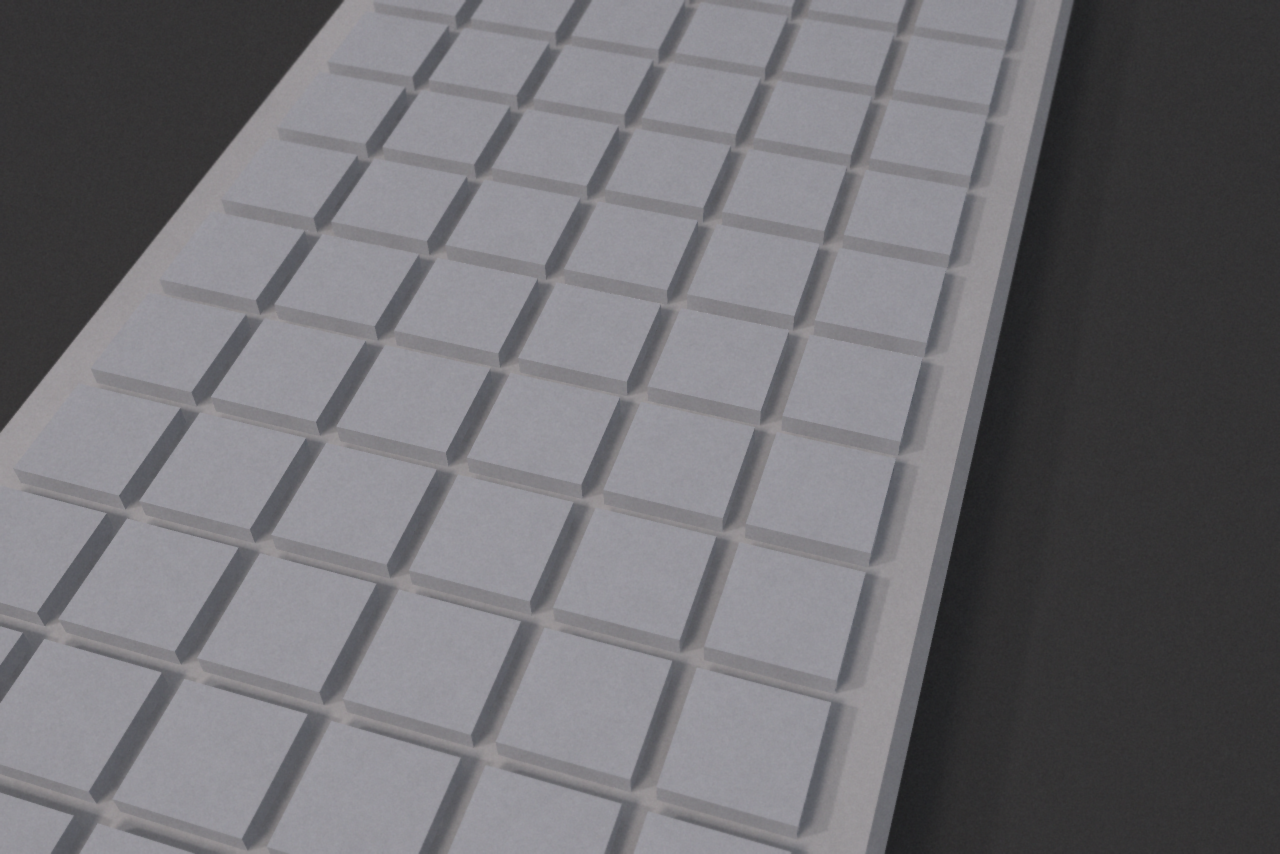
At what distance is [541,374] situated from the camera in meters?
0.205

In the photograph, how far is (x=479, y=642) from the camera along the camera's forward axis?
0.174 meters

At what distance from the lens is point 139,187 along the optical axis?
0.845 ft

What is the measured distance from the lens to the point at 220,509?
0.188 metres

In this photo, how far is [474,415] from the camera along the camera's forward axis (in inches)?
7.92

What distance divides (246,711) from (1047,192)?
0.160 m

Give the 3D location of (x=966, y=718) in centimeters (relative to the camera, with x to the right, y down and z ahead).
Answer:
(4.1, 3.7, 18.5)

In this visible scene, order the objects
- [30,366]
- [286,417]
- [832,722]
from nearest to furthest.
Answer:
[832,722]
[286,417]
[30,366]

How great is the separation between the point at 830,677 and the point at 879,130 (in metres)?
0.103

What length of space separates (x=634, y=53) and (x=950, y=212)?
6.6cm

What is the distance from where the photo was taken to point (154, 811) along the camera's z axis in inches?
6.30

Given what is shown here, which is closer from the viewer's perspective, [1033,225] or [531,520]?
[531,520]

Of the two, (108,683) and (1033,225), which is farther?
(1033,225)

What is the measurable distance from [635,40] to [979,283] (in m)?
0.078

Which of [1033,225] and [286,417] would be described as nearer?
[286,417]

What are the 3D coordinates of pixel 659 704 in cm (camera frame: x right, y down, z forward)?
(0.2, 3.2, 16.9)

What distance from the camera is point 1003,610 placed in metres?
0.195

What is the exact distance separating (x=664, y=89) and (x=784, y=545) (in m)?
0.094

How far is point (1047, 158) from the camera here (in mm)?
257

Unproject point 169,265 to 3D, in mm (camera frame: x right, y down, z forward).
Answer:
(-72, -25, 223)

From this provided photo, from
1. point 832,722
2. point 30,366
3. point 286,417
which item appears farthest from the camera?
point 30,366

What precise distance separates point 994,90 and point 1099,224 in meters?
0.029

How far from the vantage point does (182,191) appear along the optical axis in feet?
0.842
